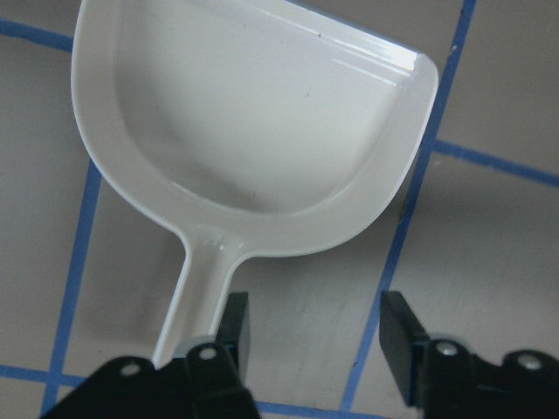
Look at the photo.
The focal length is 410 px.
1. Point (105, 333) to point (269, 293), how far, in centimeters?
14 centimeters
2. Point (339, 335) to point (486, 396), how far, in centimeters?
31 centimeters
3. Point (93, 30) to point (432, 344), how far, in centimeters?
27 centimeters
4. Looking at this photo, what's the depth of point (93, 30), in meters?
0.26 meters
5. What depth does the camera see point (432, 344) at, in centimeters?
11 centimeters
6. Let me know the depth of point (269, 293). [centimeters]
35 centimeters
